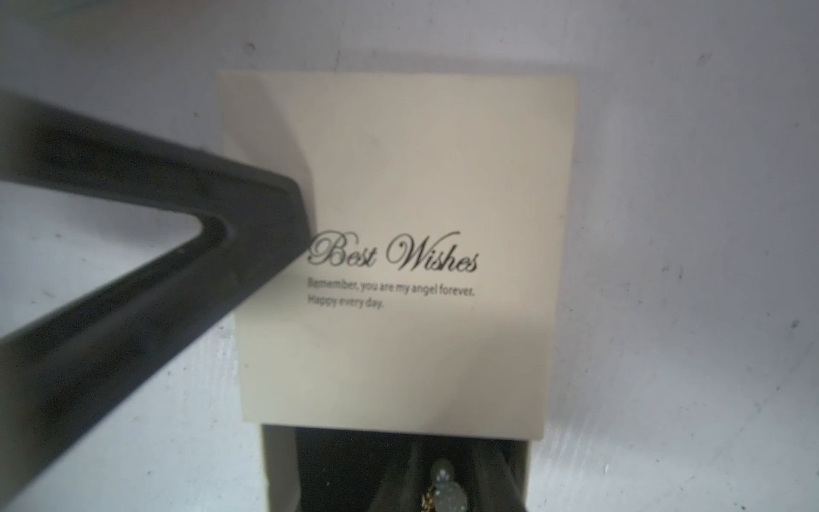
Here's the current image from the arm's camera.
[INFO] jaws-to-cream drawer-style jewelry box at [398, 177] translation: 1cm to the left, 7cm up and 1cm forward
